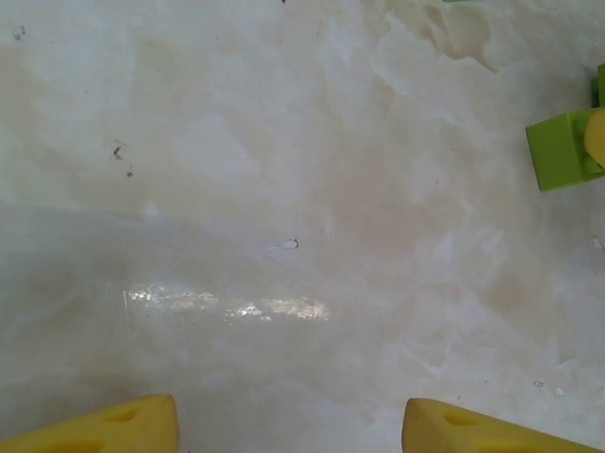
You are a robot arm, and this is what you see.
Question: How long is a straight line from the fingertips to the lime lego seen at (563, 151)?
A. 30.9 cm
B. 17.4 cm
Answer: B

